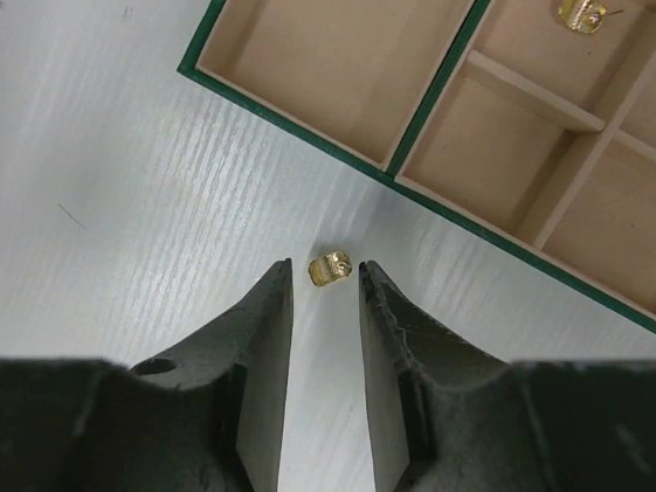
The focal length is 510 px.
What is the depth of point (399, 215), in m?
0.17
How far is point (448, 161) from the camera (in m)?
0.16
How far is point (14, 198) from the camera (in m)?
0.17
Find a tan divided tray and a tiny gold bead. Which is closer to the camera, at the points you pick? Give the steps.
Tan divided tray: pixel (622, 144), depth: about 14.3 cm
Tiny gold bead: pixel (330, 267), depth: about 16.7 cm
Comparison: 14.3 < 16.7
Answer: tan divided tray
